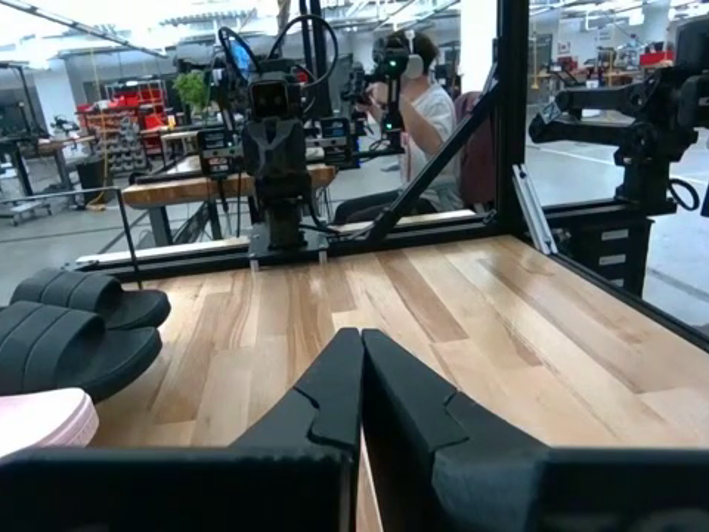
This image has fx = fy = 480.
Question: Tell me the distance from the camera to point (581,257). Answer in centimetres. A rough figure will do. Format: JSON
Answer: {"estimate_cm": 83}

Question: How far is point (65,84) from me, looking through this camera (centimetres)? A rough figure will do. Format: JSON
Answer: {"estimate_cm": 465}

Question: Hey, which is nearer the camera, point (480,282) or point (471,244)? Format: JSON
Answer: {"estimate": "point (480,282)"}

Question: From this vantage point, how far off is point (504,161) (centimetres)? A rough figure will do. Format: JSON
Answer: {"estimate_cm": 76}

Question: how far is it point (581,257) to point (471,244)
Answer in centimetres. A rough figure will do. Format: JSON
Answer: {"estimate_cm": 20}

Question: What's the range from the camera to point (108,262) (centimetres)? A rough figure will do. Format: JSON
Answer: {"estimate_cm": 78}

Question: Compute the depth of point (118,272) in camera coordinates. Answer in centimetres. A rough figure will do. Format: JSON
Answer: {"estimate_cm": 74}

Question: What's the length of the vector from point (480,282) to point (118,272) (centimetres)? A rough figure will do. Format: JSON
Answer: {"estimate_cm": 55}

